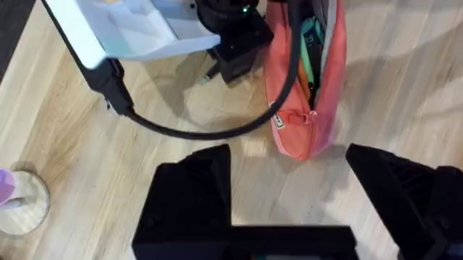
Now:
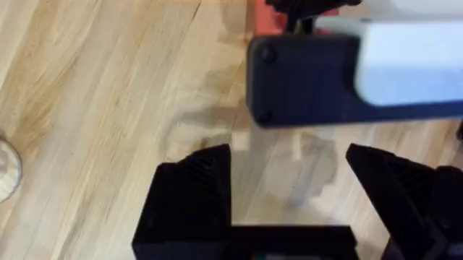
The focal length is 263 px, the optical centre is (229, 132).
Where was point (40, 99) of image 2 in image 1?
[66, 135]
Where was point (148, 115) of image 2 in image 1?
[164, 149]
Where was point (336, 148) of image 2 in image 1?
hidden
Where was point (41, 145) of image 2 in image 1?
[67, 178]
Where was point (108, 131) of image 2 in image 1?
[127, 164]
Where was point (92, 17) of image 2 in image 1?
hidden
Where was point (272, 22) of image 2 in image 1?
[279, 62]
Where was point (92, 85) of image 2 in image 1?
[113, 121]
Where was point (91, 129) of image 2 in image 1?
[112, 163]
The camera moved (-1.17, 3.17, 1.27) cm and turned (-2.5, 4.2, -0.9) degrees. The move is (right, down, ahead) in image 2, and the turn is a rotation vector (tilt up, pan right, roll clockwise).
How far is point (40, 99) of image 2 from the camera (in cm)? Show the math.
In image 1: (66, 135)
Lens distortion: small
Without the rotation = (66, 135) rotated by (2.5, -4.2, 0.9) degrees = (38, 121)
Disparity in y = 121 − 99 = 22 px
Pixels from centre = 121 − 132 = -11 px
Depth = (focal length × move down − pixels from centre × move ahead) ÷ disparity = (263 × 3.17 − (-11) × 1.27) ÷ 22 = (833.71 − (-13.97)) ÷ 22 = 847.68 ÷ 22 = 38.5 cm
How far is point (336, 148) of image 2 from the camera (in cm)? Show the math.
In image 1: hidden, so can't triangulate
Estimated depth ≈ 37.5 cm
